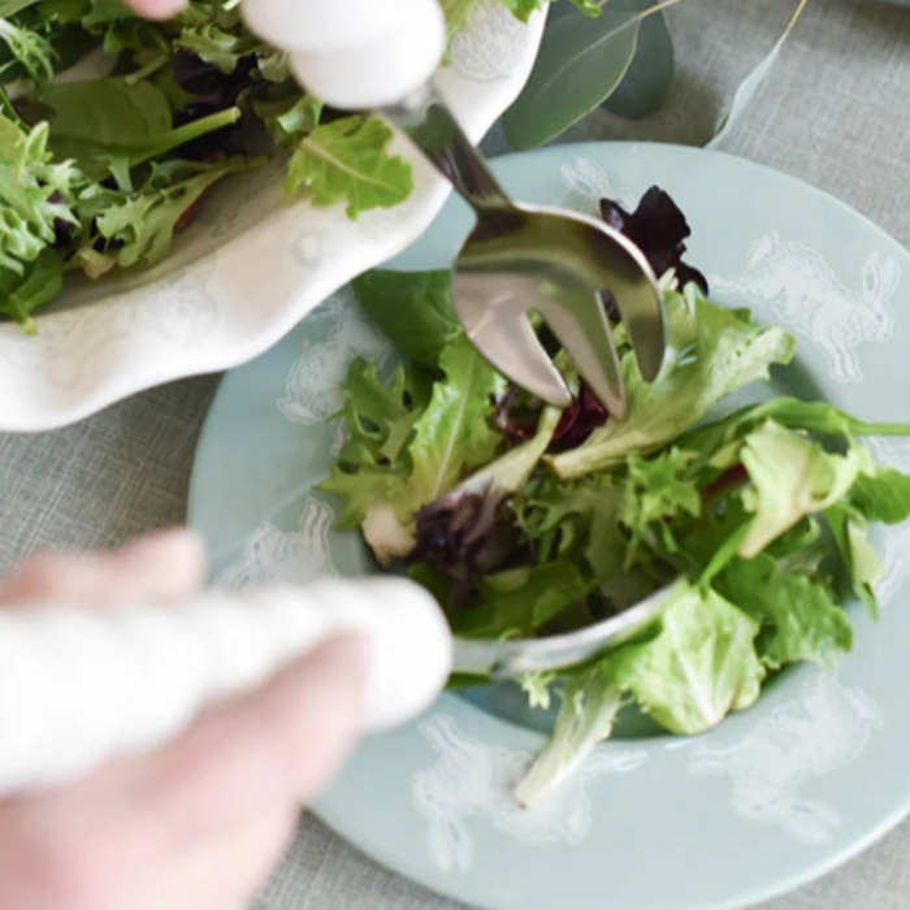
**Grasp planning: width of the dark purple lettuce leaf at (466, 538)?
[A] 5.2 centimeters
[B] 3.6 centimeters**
[B]

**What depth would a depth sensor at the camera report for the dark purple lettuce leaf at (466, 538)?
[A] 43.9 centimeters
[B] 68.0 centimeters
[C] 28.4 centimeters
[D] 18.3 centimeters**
[B]

